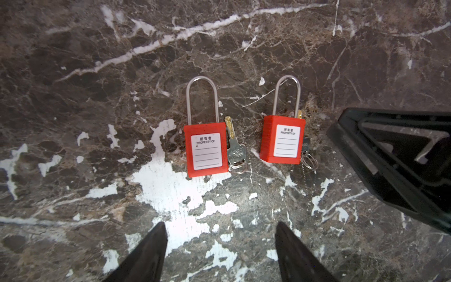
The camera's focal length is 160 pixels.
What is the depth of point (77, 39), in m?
0.133
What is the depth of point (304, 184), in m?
0.197
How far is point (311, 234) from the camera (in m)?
0.207
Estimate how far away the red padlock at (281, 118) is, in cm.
16.8
